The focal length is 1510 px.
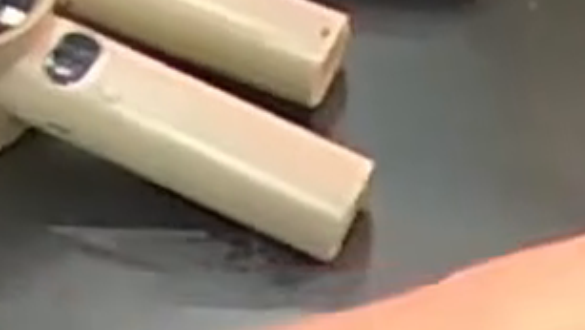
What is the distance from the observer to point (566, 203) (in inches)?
21.54

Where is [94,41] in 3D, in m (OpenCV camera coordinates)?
(-0.058, -0.036, 0.444)

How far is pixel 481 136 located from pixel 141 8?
0.132m

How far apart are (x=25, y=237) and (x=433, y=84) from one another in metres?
0.148

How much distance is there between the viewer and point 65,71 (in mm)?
433

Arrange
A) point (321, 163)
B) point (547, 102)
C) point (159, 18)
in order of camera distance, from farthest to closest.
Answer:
point (547, 102), point (159, 18), point (321, 163)

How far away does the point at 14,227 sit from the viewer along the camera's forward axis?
0.451 metres

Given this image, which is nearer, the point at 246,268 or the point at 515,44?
the point at 246,268

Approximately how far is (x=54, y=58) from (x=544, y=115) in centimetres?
18.0

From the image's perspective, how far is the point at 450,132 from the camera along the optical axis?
524 mm

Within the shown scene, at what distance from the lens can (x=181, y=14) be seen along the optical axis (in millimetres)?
472

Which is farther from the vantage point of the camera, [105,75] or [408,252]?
[408,252]

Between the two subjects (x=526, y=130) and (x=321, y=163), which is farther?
(x=526, y=130)

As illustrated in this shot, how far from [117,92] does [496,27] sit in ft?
0.442

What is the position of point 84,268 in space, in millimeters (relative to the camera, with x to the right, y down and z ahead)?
(-60, 30, 442)

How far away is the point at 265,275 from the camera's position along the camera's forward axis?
434mm

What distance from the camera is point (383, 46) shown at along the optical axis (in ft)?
1.640

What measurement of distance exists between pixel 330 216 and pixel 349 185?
0.033ft

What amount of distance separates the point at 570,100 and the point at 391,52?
6.8cm

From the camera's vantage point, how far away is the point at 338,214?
42.4 cm

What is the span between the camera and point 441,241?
0.548 m

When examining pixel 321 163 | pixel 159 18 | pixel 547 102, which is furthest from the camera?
pixel 547 102

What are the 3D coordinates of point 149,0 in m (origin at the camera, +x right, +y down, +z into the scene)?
(-0.045, -0.051, 0.470)
